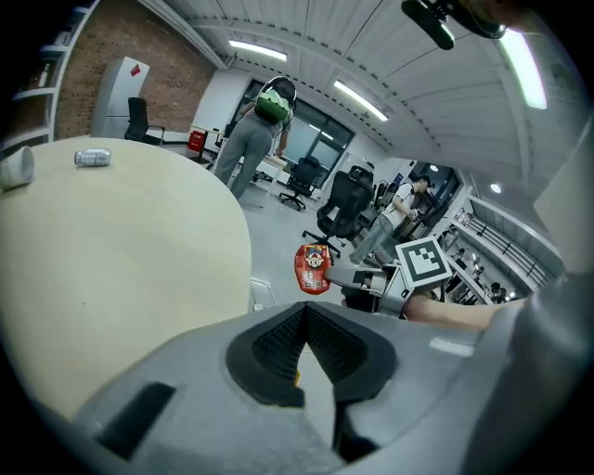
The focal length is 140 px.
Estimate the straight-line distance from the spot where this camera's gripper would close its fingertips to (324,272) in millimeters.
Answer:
136

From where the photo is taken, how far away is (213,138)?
3186mm

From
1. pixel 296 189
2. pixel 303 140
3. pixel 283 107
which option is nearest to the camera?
pixel 283 107

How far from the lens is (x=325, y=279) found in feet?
0.79

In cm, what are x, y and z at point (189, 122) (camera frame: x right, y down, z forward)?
(-325.0, -327.1, 278.5)

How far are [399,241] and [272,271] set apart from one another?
22.415ft

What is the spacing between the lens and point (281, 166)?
6.114ft

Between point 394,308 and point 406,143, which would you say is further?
point 406,143

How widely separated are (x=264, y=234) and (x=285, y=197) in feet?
6.14

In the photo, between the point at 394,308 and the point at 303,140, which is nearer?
the point at 394,308

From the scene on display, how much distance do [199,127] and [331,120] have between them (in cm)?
358.2

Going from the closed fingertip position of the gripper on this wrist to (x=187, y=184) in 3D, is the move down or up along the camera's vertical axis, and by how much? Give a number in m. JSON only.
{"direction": "up", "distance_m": 0.180}

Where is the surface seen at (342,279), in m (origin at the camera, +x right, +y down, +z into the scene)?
(0.065, 0.071, 0.209)

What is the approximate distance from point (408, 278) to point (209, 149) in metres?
4.98

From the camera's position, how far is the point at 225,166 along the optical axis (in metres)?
1.25

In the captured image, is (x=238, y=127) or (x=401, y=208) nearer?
(x=238, y=127)

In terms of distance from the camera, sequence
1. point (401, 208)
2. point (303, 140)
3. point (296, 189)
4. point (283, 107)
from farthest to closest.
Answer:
point (303, 140), point (296, 189), point (401, 208), point (283, 107)

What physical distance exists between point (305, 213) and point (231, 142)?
206.9cm

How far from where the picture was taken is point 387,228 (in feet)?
5.63

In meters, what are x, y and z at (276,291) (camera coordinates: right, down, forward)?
(-0.197, 0.452, 1.050)

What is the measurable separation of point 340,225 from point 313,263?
4.518 ft

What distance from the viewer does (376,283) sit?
0.18 m

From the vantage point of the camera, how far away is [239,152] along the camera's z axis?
1228 millimetres

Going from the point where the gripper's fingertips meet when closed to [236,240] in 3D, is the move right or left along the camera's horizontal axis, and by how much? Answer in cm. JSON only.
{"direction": "left", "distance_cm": 12.1}

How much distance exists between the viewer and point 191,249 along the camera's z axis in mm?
170

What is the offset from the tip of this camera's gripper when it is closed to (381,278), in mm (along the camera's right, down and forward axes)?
(106, 9, 68)

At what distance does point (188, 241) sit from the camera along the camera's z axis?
176mm
